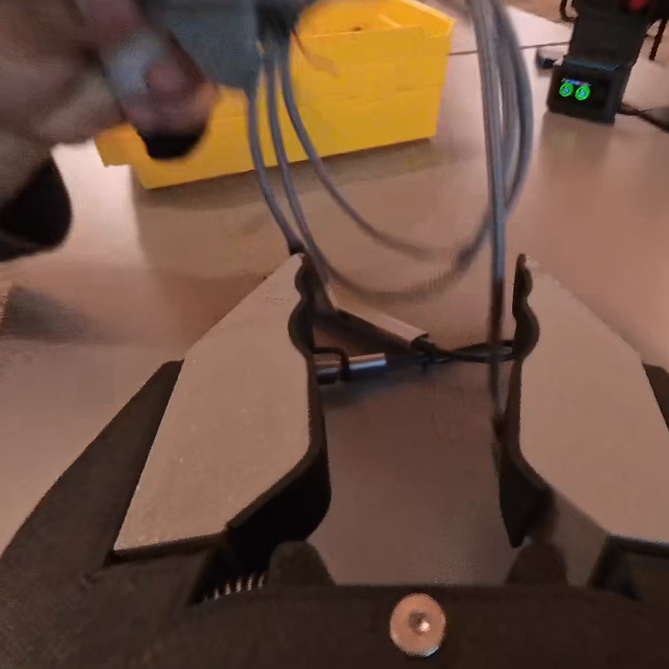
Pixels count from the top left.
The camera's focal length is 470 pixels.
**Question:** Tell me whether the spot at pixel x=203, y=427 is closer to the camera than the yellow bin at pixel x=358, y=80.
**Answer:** yep

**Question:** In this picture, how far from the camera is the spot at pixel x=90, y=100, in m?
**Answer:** around 0.209 meters

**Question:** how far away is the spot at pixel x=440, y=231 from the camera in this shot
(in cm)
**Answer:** around 33.4 centimeters

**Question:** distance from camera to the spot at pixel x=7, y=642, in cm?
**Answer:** around 6.2 centimeters

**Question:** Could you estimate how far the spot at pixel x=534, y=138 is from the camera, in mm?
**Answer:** around 430 millimeters

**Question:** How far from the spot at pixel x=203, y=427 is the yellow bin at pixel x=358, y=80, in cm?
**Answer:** around 37.1 centimeters

